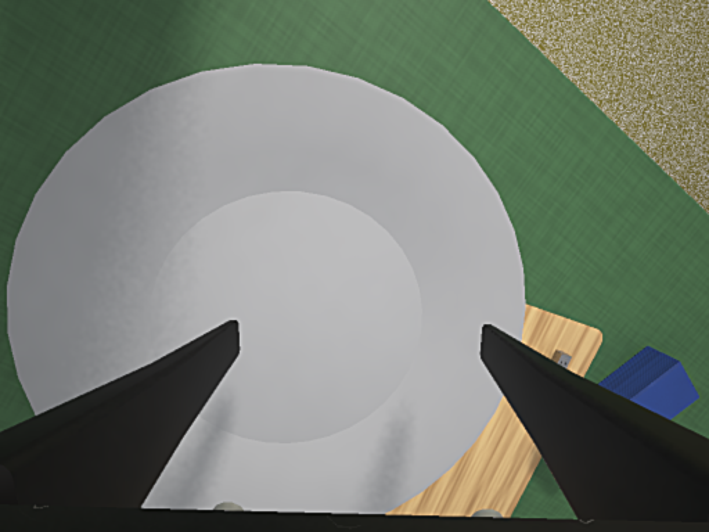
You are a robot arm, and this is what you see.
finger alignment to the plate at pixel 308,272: Left by 29 mm, up by 17 mm
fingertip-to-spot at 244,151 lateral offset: Left by 56 mm
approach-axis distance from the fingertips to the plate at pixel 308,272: 54 mm
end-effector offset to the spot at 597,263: Right by 152 mm, up by 16 mm, forward by 89 mm
